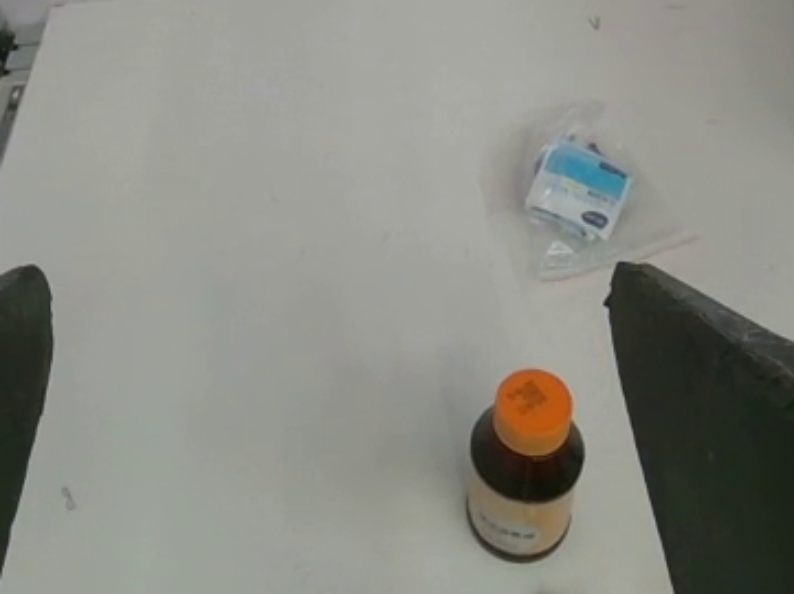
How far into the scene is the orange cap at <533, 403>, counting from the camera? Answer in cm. 34.6 cm
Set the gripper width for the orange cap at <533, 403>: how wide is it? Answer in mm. 28 mm
